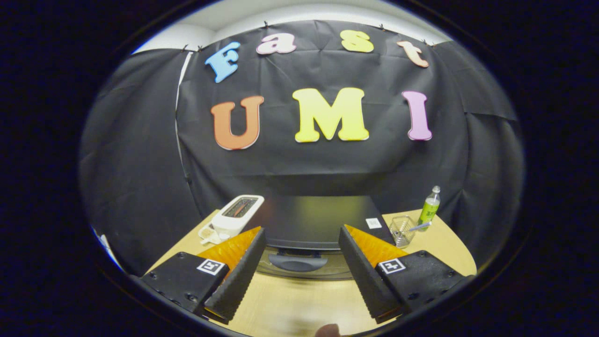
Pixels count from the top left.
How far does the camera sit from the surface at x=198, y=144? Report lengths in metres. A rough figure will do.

Somewhere near 0.68 metres.

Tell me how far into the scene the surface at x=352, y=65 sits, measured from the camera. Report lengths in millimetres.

It's roughly 569 millimetres from the lens.

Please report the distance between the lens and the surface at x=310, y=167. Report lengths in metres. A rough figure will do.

The camera is 0.69 metres from the surface at x=310, y=167.

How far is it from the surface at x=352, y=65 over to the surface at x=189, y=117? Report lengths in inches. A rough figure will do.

Straight line: 39 inches.

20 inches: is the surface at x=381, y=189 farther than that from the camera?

Yes

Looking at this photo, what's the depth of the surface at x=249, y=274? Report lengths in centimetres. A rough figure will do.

Depth: 8 centimetres.

